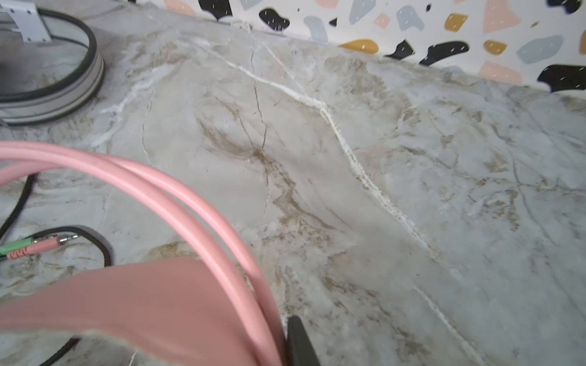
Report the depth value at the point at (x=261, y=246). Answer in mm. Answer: 208 mm
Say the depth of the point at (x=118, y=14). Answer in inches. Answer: 14.4 in
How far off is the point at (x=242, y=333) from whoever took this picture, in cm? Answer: 7.5 cm
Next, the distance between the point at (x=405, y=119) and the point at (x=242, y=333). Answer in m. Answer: 0.288 m
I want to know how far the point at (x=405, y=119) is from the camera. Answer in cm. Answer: 29.7 cm
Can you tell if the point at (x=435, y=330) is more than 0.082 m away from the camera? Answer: yes
